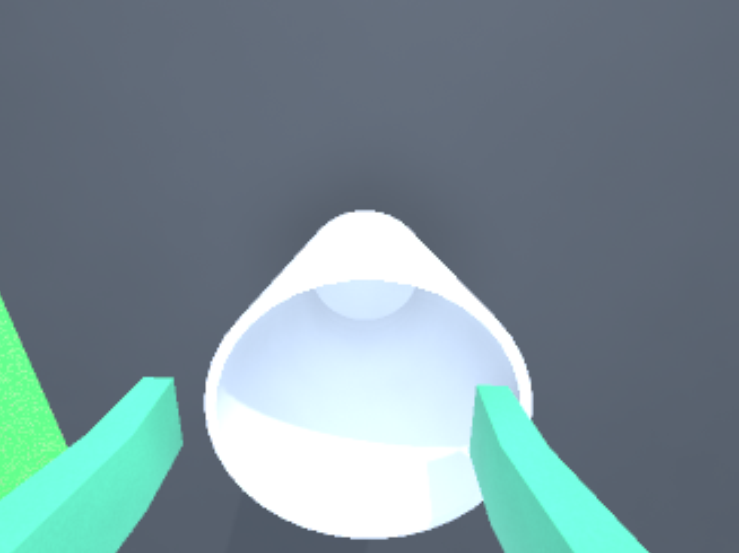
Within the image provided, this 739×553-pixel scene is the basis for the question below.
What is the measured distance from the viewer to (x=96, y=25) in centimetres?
17.4

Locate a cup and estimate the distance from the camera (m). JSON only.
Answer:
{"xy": [360, 384], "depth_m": 0.182}

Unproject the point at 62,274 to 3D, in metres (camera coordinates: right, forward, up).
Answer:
(-0.157, 0.216, 0.002)

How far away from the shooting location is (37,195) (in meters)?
0.200

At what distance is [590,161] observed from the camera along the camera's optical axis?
0.656 ft

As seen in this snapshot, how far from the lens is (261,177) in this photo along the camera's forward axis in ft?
0.654

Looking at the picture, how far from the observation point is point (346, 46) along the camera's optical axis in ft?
0.590

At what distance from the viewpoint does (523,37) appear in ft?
0.591

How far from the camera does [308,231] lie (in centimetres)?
21.0

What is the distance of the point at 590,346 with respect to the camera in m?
0.236
